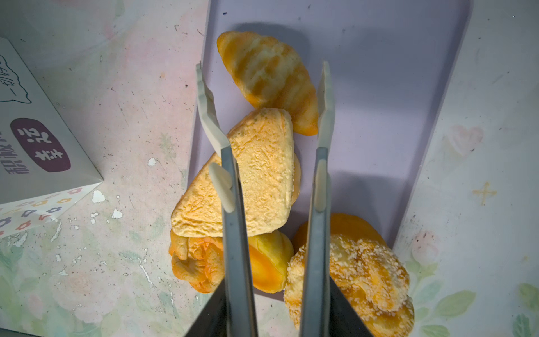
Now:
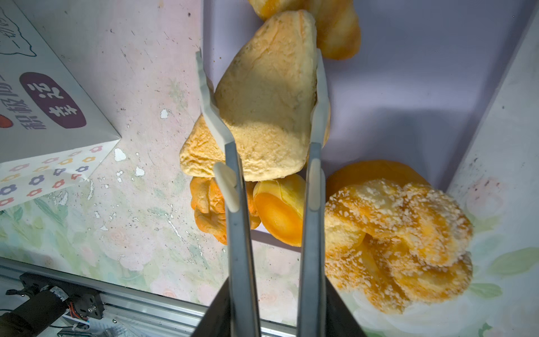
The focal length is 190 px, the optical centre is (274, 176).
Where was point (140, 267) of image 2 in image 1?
[99, 319]
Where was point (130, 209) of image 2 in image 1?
[99, 252]
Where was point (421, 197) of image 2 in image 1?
[370, 251]
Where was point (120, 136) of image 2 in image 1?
[103, 179]
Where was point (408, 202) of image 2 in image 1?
[360, 255]
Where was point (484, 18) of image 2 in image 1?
[406, 116]
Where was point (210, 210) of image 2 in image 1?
[188, 256]
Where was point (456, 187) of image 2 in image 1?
[402, 238]
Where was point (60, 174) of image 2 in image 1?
[28, 216]
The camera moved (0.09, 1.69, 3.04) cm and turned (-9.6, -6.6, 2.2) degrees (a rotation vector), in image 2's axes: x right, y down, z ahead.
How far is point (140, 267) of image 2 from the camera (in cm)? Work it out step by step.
In image 1: (99, 319)
Lens distortion: small, but non-square pixels can throw off triangulation
Depth ≈ 34.2 cm
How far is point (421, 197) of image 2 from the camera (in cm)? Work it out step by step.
In image 1: (370, 251)
Lens distortion: small
With the camera's turn undone = (370, 251) rotated by (9.6, 6.6, -2.2) degrees = (396, 216)
Disparity in x = 396 - 421 = -25 px
Pixels from centre = 396 - 274 = 122 px
Depth = (focal length × move right - pixels from centre × move ahead) / disparity = (190 × 0.09 - 122 × 3.04) / (-25) = (17.1 - 370.88) / (-25) = -353.78 / (-25) = 14.2 cm
